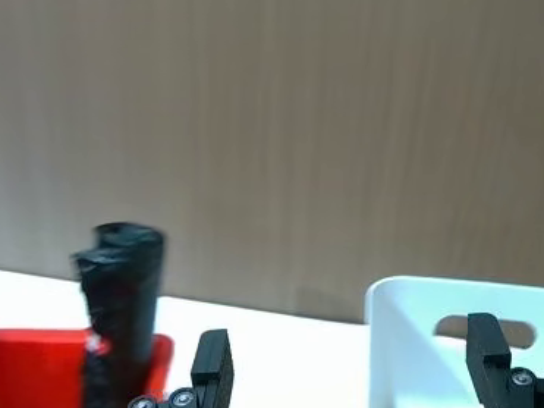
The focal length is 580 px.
The spot at pixel 93,391 is at a depth of 40.0cm.
The spot at pixel 417,263 is at a depth of 54.0cm.
The spot at pixel 534,119 is at a depth of 45.7cm.
The spot at pixel 333,367 is at a depth of 52.6cm.
The spot at pixel 349,138 is at a depth of 50.4cm.
The spot at pixel 200,159 is at a depth of 54.8cm.
